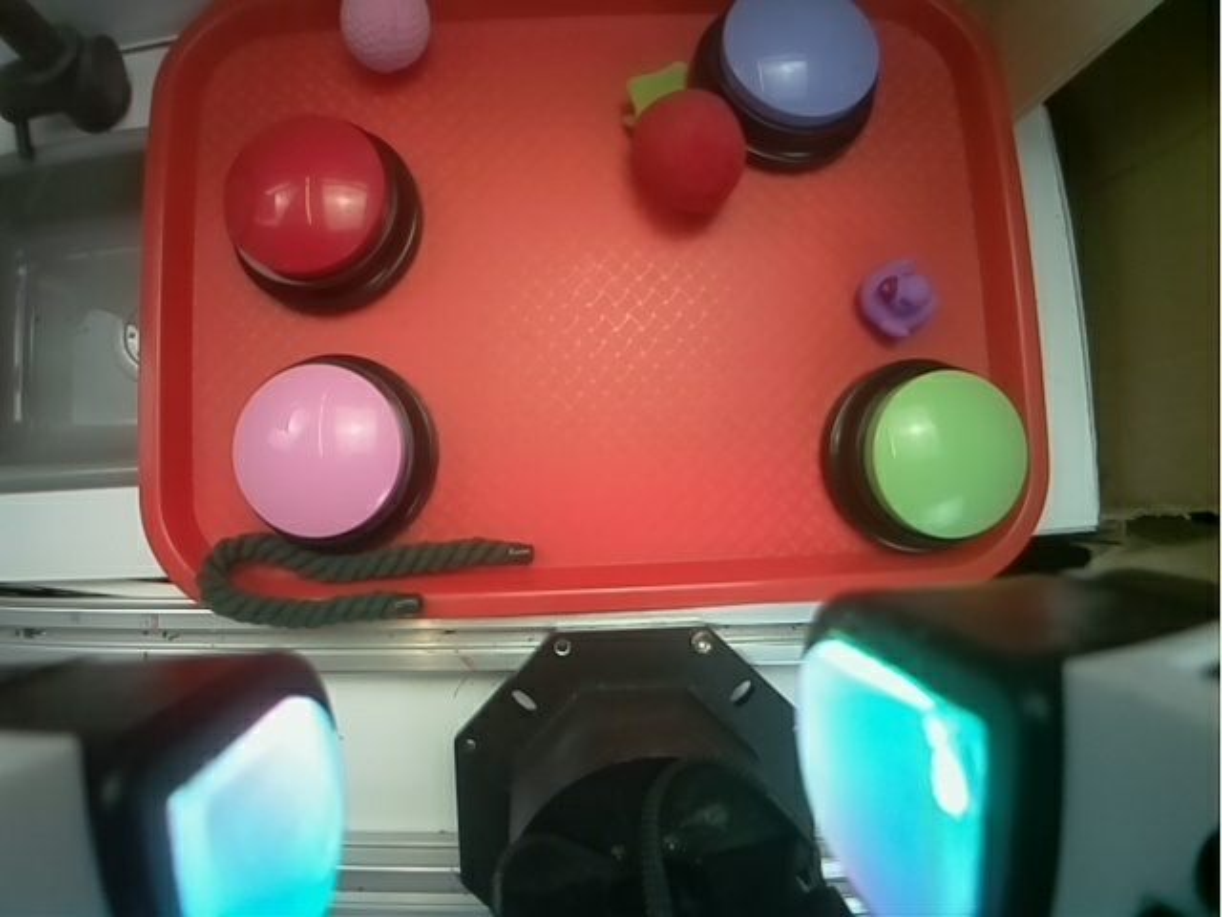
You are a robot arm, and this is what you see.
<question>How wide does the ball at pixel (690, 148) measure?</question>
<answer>4.7 centimeters</answer>
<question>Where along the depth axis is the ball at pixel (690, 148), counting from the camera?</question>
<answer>25.0 centimeters</answer>
